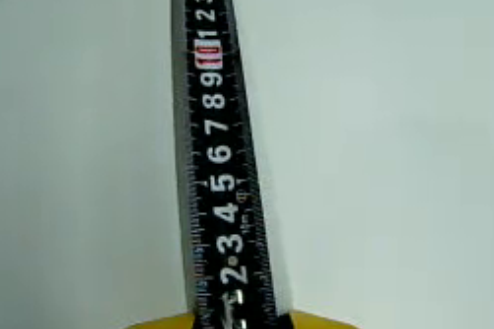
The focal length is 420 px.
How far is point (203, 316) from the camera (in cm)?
10.3
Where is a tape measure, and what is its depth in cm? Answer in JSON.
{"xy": [235, 306], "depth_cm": 10.6}
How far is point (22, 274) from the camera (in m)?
0.129
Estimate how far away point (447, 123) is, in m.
0.152
